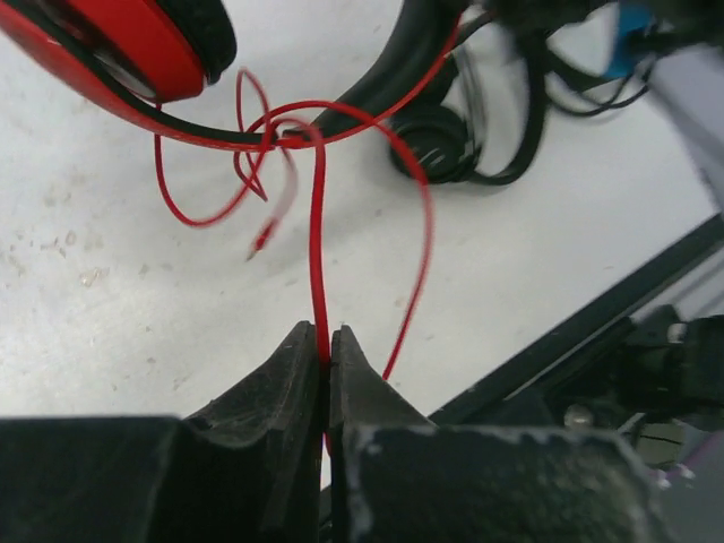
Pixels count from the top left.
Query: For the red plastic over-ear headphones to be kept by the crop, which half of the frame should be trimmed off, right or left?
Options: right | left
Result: right
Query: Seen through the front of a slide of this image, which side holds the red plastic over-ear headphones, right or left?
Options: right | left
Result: left
